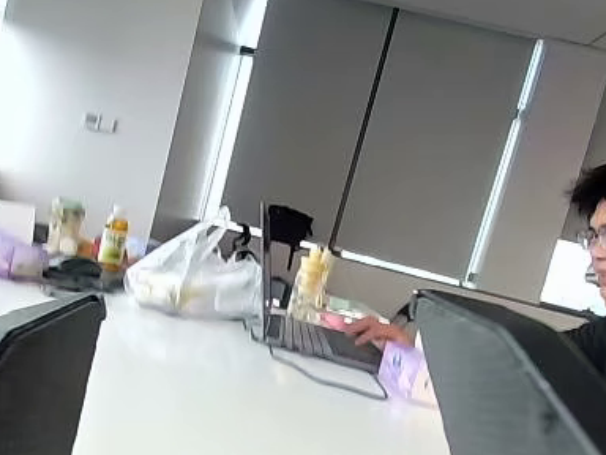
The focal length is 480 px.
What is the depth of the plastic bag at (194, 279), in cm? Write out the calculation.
Real size ≈ 16.4 cm
Endpoints: (171, 240), (216, 317)
Size in the image = √((216 - 171)² + (317 - 240)²) = 89 px
Depth = focal length × real size / size in the image = 480 × 16.4 / 89 = 88.4 cm
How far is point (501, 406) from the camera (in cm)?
6.9
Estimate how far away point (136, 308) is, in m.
0.83
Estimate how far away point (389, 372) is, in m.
0.73
